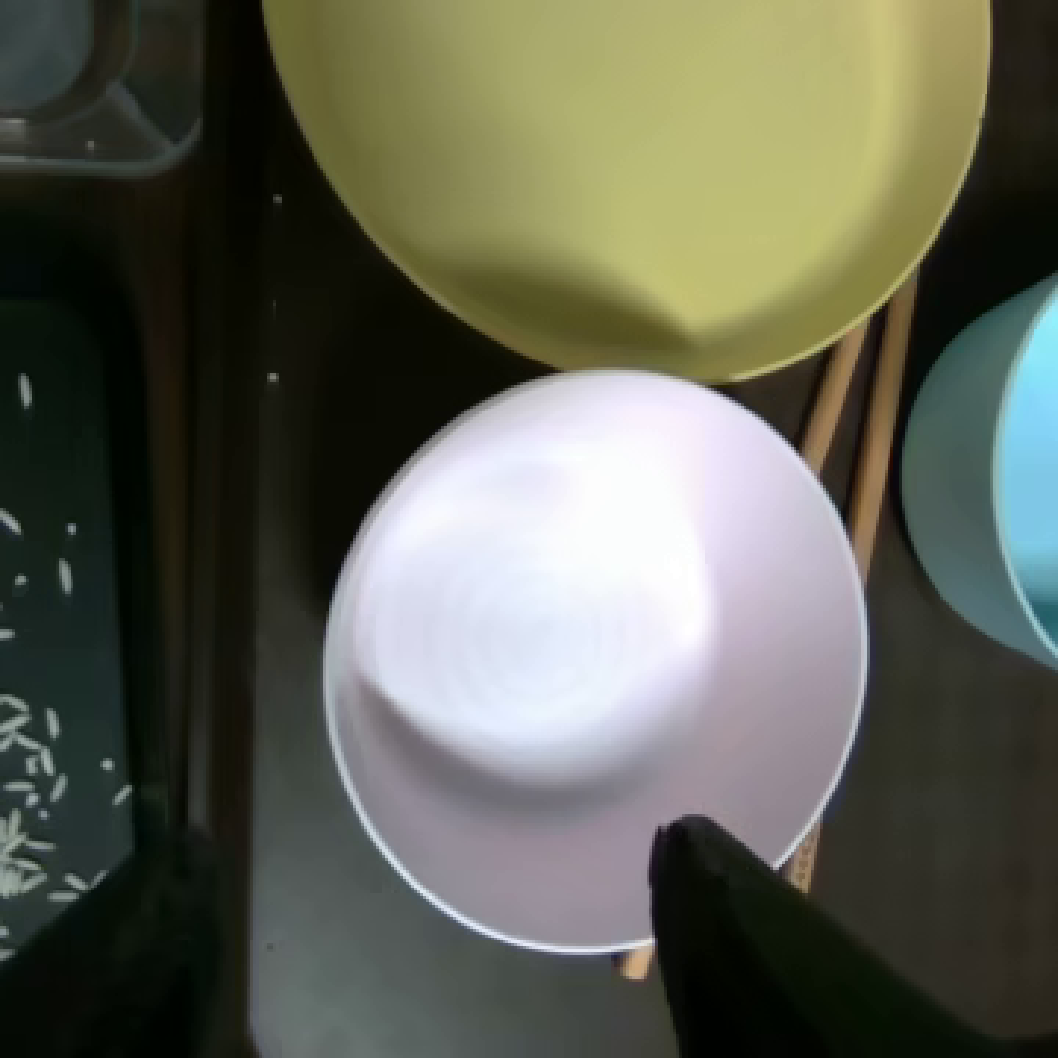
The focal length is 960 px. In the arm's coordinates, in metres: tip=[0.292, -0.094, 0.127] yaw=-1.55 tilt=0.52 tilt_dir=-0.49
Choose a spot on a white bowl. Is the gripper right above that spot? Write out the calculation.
White bowl: pixel (595, 653)
Spot straight below the gripper: (274, 668)
Gap right in the picture ≈ 0.079 m
Gap up in the picture ≈ 0.001 m
Picture right, in the arm's axes = (cos(yaw), sin(yaw)) = (cos(-1.55), sin(-1.55)) = (0.021, -1.000)
Picture up, in the arm's axes = (-sin(yaw), cos(yaw)) = (1.000, 0.021)
Move = gap right * picture right + gap up * picture up = 0.079 * (0.021, -1.000) + 0.001 * (1.000, 0.021) = (0.003, -0.079) m
New position = tip + move = (0.292, -0.094) + (0.003, -0.079) = (0.295, -0.173) m
Distance to move = sqrt(0.003^2 + (-0.079)^2) = 0.079 m
Lined up (within 0.02 m)? 0.079 >= 0.02, so no
